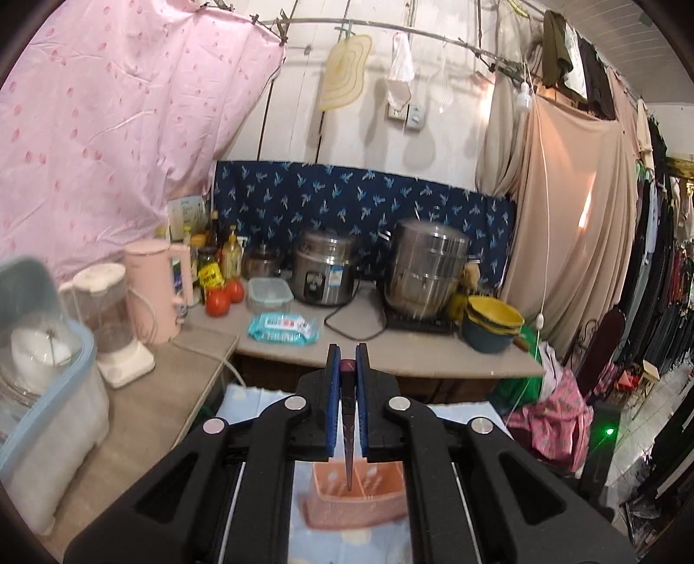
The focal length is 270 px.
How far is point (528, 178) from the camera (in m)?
0.94
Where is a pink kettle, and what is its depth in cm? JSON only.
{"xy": [158, 291], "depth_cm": 52.1}
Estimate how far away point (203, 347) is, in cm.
58.7
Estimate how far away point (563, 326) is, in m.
1.08
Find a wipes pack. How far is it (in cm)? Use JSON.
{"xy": [284, 329], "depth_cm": 72.7}
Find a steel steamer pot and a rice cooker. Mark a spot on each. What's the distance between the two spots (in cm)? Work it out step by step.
Steel steamer pot: at (427, 273), depth ≈ 84.7 cm
Rice cooker: at (325, 273), depth ≈ 91.7 cm
Gap across the image ≈ 33.7 cm
Depth gap = 91.7 − 84.7 = 7.0 cm
Straight-line distance = √(gap across the image² + depth gap²) = √(33.7² + 7.0²) = 34.4 cm
